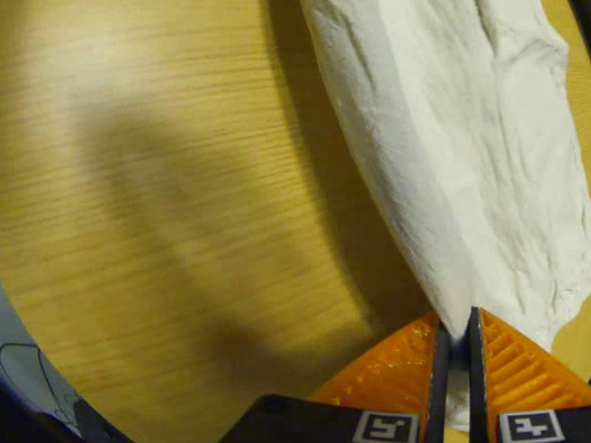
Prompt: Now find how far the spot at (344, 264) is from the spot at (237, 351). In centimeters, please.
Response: about 6.2 centimeters

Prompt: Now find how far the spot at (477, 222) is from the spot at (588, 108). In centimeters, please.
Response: about 40.3 centimeters

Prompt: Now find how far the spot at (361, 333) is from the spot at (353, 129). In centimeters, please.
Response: about 9.7 centimeters

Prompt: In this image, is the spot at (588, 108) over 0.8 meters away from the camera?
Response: no

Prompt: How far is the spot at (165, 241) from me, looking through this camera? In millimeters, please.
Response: about 122 millimeters

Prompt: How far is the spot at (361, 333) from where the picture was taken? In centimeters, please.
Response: about 15.1 centimeters

